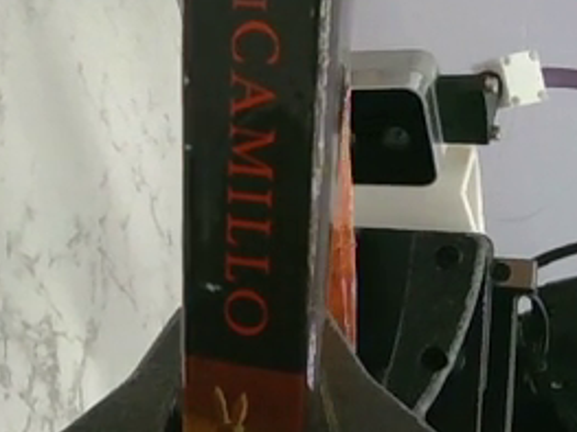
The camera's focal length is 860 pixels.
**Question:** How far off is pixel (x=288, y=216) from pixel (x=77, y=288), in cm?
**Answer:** 44

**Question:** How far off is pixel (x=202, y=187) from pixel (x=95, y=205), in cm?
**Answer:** 47

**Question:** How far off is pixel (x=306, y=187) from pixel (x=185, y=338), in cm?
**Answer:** 2

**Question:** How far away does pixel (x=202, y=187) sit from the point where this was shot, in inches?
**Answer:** 3

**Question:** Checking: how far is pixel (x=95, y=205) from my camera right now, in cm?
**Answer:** 54

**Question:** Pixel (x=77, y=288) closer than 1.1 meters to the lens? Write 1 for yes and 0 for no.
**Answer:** 1

